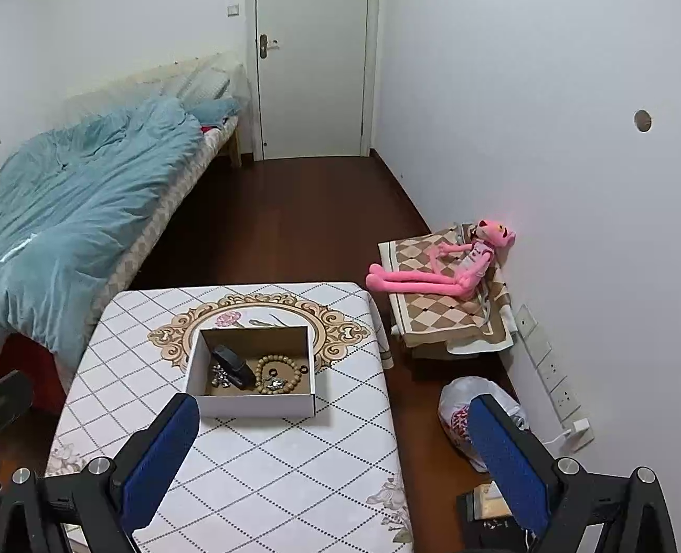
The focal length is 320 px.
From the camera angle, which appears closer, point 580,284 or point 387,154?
point 580,284

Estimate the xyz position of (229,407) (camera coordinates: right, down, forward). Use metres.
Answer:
(-0.154, 0.179, 0.401)

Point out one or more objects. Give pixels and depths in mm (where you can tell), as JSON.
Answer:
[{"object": "black case", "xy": [234, 362], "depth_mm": 448}, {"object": "open cardboard box", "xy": [256, 405], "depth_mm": 402}, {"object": "wooden bead bracelet", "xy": [283, 373]}, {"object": "table", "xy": [262, 498], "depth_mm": 337}, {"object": "white plastic bag", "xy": [460, 414]}, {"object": "pink plush toy", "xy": [440, 270], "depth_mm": 1056}]

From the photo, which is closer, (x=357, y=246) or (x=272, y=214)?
(x=357, y=246)

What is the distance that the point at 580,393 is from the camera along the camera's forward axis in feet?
1.891

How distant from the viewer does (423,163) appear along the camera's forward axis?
1.537 metres

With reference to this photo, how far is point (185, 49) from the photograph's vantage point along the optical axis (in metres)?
1.703

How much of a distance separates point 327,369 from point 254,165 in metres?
2.228

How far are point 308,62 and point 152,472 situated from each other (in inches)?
99.04

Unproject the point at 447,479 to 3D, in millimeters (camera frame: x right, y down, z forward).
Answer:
(301, 551, 730)

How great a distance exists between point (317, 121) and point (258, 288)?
2.062 metres

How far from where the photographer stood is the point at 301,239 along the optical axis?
62.84 inches

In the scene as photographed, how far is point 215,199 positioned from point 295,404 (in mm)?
1825

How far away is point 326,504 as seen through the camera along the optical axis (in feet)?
1.107

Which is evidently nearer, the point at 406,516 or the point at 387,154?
the point at 406,516

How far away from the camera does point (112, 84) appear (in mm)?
1670

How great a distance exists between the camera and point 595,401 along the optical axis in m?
0.521

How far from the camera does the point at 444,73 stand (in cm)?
115.6
